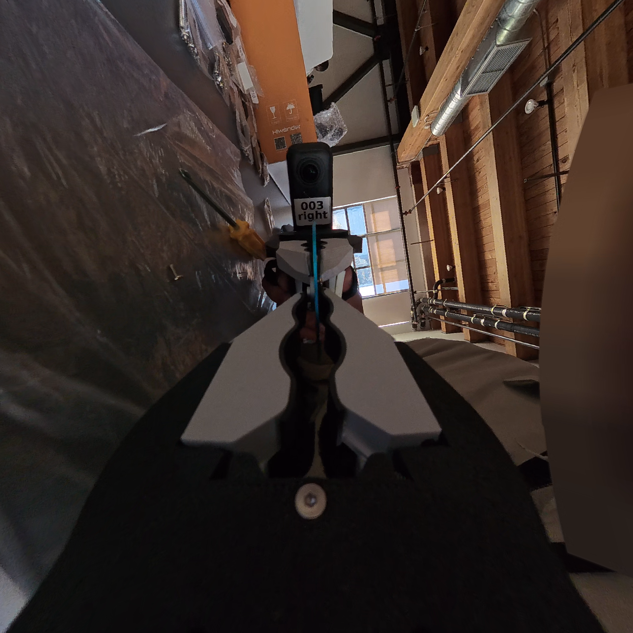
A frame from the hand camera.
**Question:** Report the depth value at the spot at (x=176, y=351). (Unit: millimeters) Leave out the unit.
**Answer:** 116

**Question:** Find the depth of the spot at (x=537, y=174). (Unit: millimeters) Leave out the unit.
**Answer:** 3154

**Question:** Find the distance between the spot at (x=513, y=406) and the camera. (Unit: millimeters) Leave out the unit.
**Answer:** 298

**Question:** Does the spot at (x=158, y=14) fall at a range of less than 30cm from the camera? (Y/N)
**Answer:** Y

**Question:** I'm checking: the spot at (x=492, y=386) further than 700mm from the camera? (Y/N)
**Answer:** N

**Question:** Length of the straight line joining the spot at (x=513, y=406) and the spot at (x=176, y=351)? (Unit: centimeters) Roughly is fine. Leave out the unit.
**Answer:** 35

